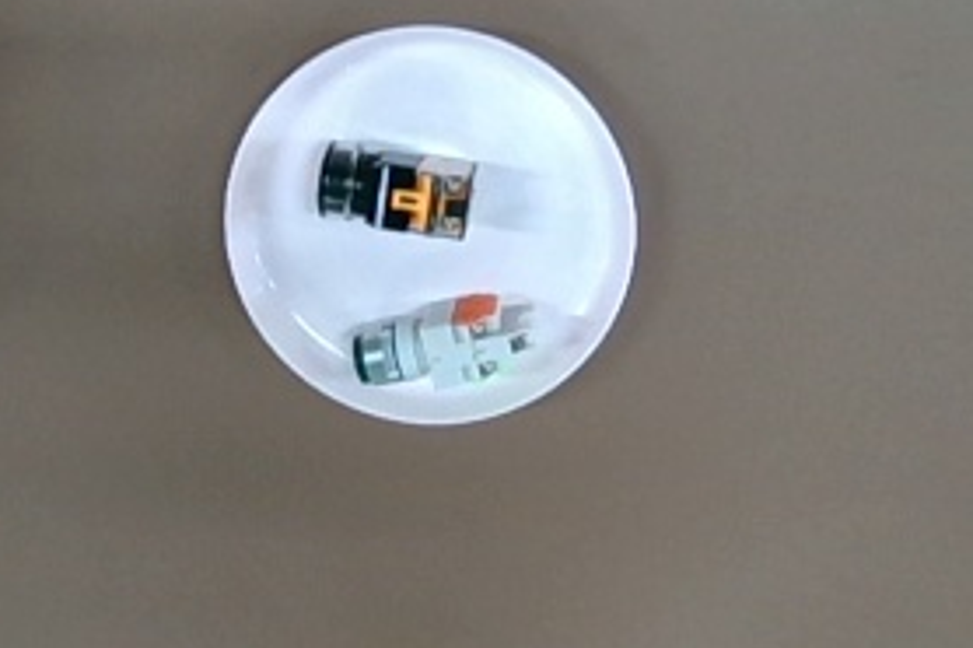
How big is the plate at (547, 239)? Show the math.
Real size ~ 18.4 cm
Edge pixels: (225, 225), (635, 225)
Size in pixels = 635 - 225 = 410 px
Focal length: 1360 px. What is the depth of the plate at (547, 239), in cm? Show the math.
Depth = focal length * real size / size in pixels = 1360 * 18.4 / 410 = 61.0 cm
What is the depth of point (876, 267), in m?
0.613
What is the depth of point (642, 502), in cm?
65.1
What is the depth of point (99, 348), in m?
0.653
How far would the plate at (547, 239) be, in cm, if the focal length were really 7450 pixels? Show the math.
Depth = focal length * real size / size in pixels = 7450 * 18.4 / 410 = 334.3 cm
